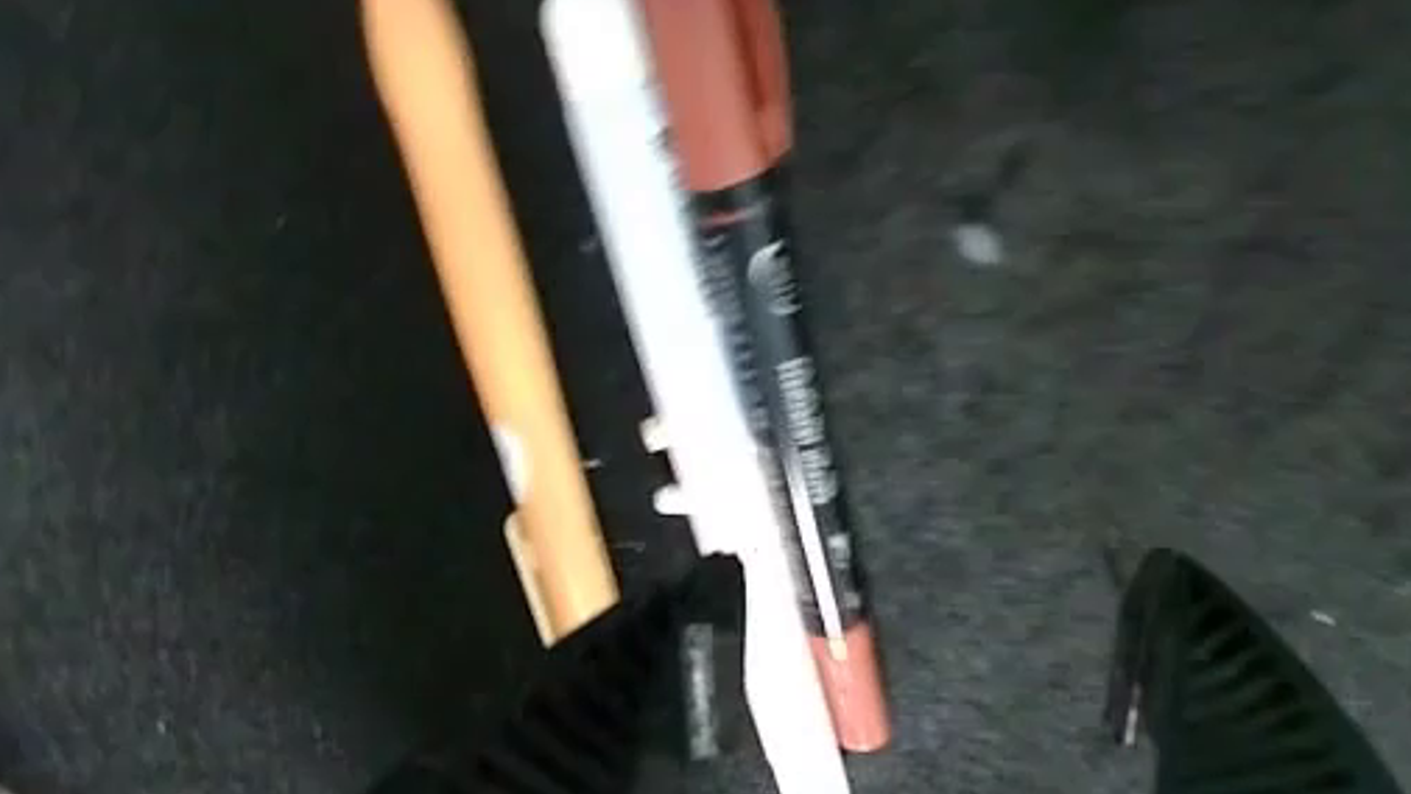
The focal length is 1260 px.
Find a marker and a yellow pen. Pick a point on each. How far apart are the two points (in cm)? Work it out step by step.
Marker: pixel (741, 163), depth ≈ 18.1 cm
Yellow pen: pixel (473, 278), depth ≈ 19.0 cm
Gap across the image ≈ 4.4 cm
Depth gap = 19.0 - 18.1 = 0.9 cm
Distance = √(gap across the image² + depth gap²) = √(4.4² + 0.9²) = 4.5 cm
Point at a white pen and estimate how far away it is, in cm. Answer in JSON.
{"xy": [658, 331], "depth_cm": 19.3}
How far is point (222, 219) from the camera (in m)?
0.193
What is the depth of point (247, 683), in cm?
22.4
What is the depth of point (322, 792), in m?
0.233
